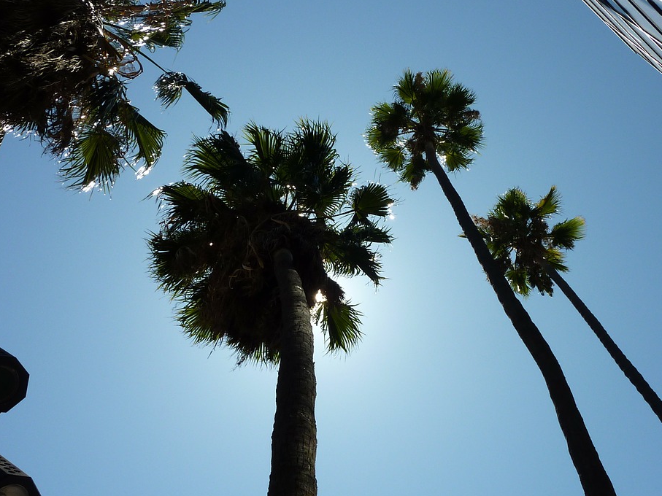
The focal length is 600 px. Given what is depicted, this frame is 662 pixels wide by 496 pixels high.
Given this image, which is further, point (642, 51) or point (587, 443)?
point (642, 51)

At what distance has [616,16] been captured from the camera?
432 inches

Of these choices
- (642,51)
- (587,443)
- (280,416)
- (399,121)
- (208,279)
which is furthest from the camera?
(399,121)

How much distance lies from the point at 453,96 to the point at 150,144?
831 centimetres

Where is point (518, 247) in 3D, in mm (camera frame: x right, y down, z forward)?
(5624, -4, 17750)

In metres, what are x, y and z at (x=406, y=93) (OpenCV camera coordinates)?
(2.01, -4.09, 16.08)

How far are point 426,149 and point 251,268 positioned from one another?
24.9 ft

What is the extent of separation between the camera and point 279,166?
1102 cm

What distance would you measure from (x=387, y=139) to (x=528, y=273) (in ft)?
20.0

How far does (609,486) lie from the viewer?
6.74m

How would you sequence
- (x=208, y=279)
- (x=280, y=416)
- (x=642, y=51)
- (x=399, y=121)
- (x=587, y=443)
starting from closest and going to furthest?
(x=280, y=416), (x=587, y=443), (x=208, y=279), (x=642, y=51), (x=399, y=121)

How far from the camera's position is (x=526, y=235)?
17725 mm

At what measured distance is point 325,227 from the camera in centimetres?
1061

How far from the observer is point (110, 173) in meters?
10.1

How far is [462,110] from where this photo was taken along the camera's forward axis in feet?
51.5

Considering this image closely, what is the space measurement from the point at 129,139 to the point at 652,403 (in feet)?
37.6

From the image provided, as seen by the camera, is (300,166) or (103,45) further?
(300,166)

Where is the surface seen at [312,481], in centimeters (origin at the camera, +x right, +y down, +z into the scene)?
(-16, 198, 502)

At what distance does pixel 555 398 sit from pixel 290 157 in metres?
6.06

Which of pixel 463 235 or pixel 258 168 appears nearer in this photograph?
pixel 258 168

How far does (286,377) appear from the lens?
6289 millimetres

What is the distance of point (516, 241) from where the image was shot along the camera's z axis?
1775cm

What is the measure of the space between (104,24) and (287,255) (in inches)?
157
